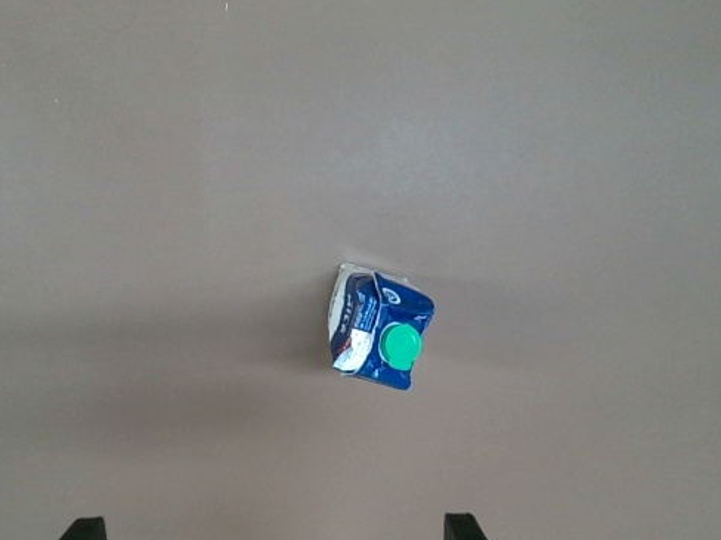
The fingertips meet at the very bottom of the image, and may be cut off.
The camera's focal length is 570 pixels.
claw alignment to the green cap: right: 3.2 in; up: 0.3 in
